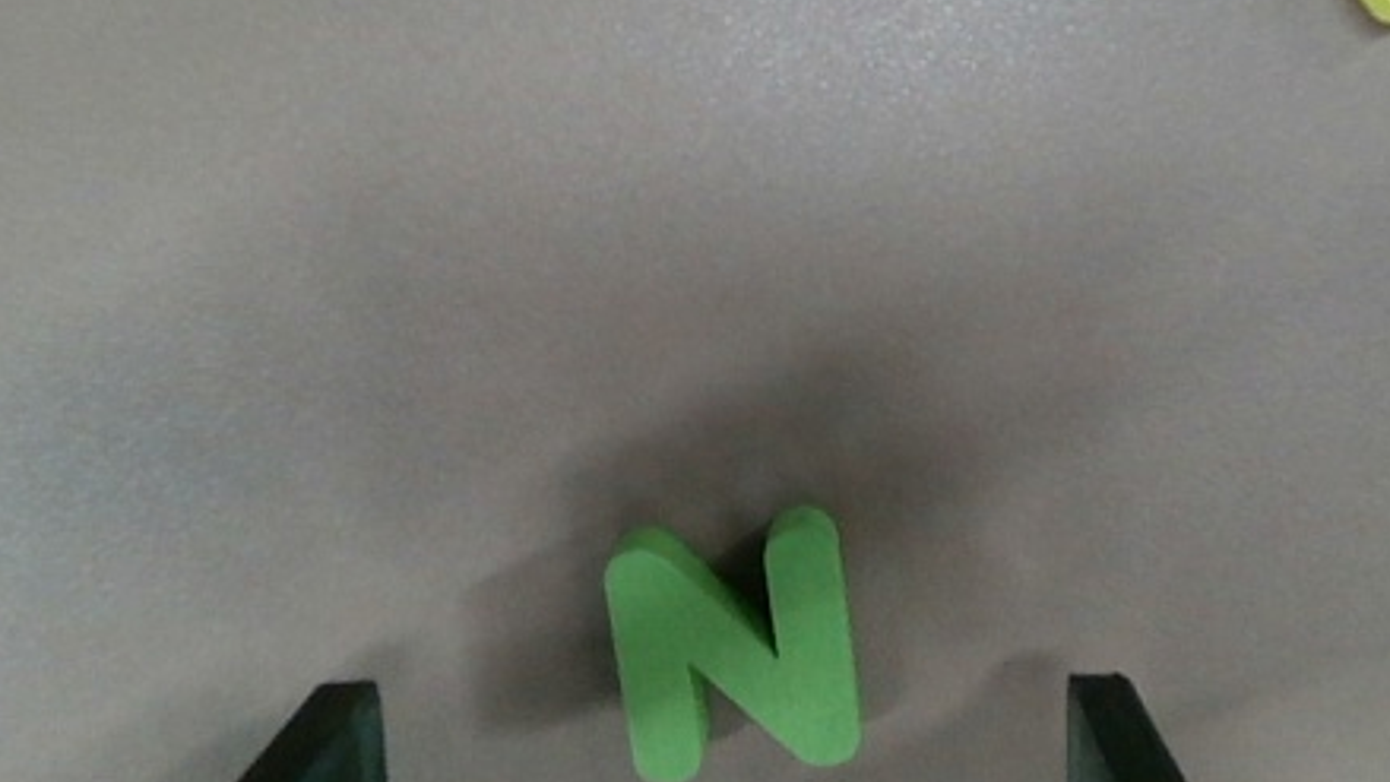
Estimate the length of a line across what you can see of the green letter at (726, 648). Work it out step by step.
Physical size: about 2.9 cm
Edge pixels: (618, 663), (850, 631)
Apparent size = sqrt((850 - 618)^2 + (663 - 631)^2) = 234 px
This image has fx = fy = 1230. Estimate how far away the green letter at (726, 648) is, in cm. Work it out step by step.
Depth = focal length * physical size / apparent size = 1230 * 2.9 / 234 = 15.2 cm
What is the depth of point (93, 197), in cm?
15.4
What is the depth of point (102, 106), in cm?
15.3
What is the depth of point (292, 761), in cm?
12.9
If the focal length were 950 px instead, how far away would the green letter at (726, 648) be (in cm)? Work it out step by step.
Depth = focal length * physical size / apparent size = 950 * 2.9 / 234 = 11.8 cm
